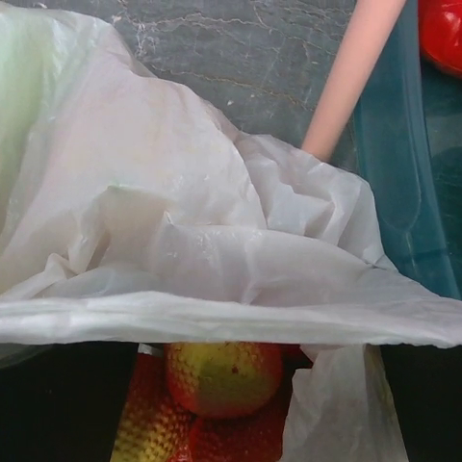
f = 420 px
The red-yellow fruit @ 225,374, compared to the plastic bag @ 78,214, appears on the right side in the image.
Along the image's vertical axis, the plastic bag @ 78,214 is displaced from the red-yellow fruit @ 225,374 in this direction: up.
